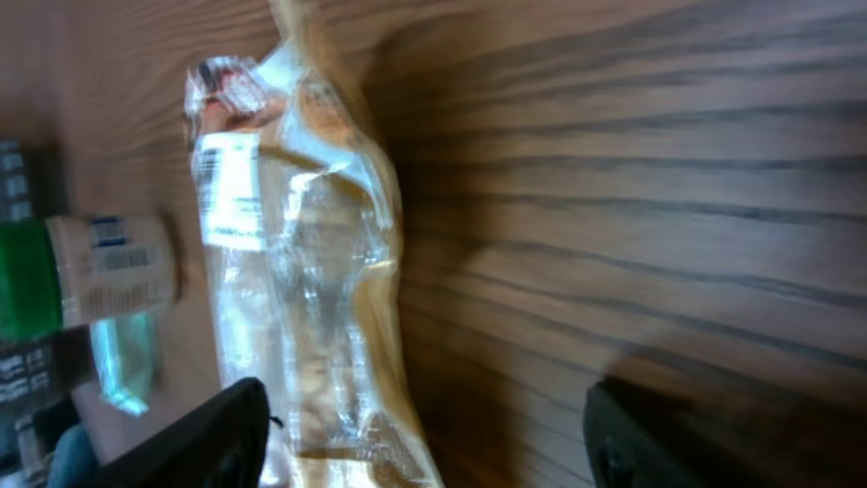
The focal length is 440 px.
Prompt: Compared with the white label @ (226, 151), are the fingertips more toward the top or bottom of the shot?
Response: bottom

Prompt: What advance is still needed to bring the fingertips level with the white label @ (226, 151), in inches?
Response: around 2.8 inches

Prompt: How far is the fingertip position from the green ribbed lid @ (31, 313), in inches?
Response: around 9.8 inches

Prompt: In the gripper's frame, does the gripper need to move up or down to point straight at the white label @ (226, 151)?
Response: up

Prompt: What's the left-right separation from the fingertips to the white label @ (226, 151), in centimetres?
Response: left: 6.6 centimetres

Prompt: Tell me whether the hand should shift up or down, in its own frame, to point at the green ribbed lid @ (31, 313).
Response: down

